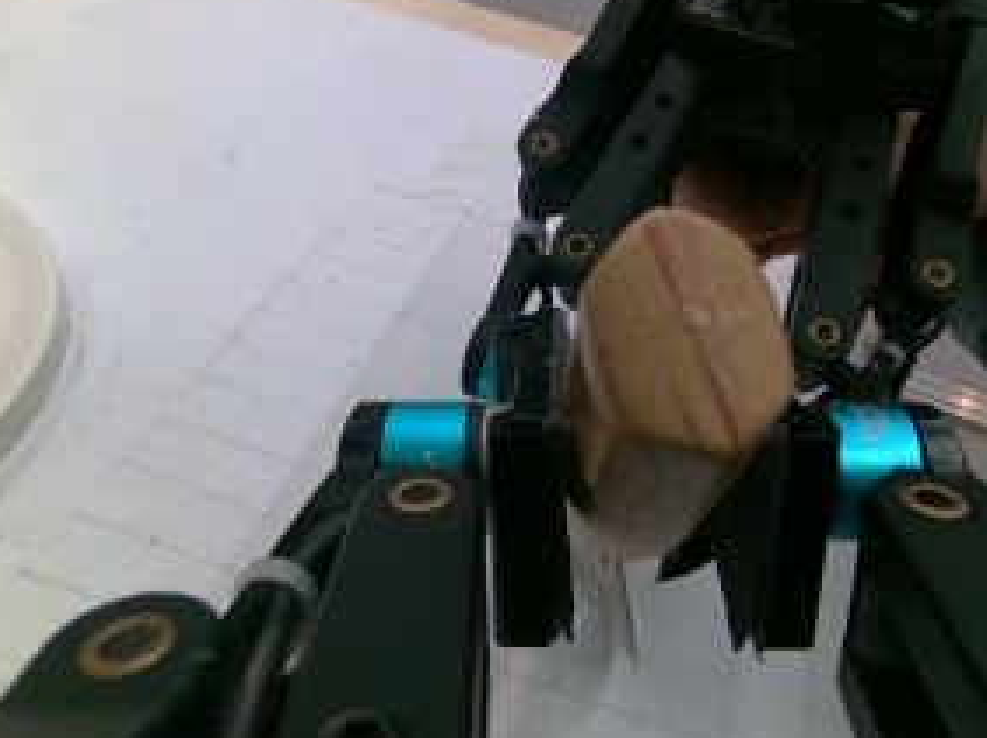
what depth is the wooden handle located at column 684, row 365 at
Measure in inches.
3.0 in.
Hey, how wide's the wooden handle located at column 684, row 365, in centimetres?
2.3 cm.
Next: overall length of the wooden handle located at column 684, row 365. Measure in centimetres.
3.7 cm.
